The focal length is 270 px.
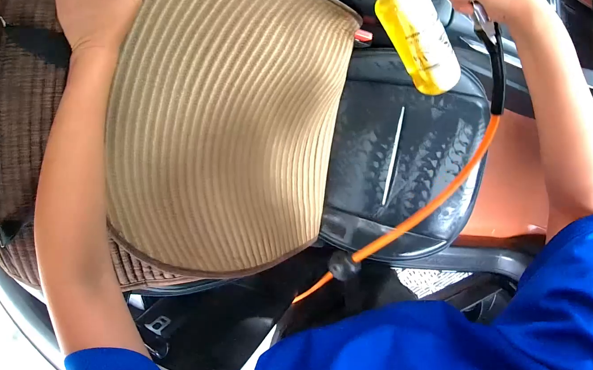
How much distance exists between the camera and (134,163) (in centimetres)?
32.0

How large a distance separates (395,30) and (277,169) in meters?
0.346

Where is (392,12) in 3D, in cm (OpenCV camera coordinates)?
(10.4, -19.3, 24.9)

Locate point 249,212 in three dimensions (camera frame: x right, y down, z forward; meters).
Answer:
(-0.084, 0.050, 0.486)

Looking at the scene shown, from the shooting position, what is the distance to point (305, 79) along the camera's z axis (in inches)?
17.75

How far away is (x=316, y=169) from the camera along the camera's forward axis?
607 mm

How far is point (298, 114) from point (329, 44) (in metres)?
0.145

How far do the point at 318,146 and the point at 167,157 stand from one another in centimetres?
33.2

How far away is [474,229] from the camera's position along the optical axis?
0.958m

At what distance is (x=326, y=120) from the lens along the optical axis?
22.54 inches

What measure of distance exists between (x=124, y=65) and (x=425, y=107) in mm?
577

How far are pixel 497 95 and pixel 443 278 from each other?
1513 mm

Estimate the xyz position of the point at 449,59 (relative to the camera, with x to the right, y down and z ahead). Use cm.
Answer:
(18.9, -15.4, 27.7)

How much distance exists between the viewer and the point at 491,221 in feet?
3.004

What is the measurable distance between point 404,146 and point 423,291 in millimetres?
1266

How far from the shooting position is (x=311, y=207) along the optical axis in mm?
613

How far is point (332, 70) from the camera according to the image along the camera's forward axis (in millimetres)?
471

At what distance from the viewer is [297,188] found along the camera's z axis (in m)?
0.580
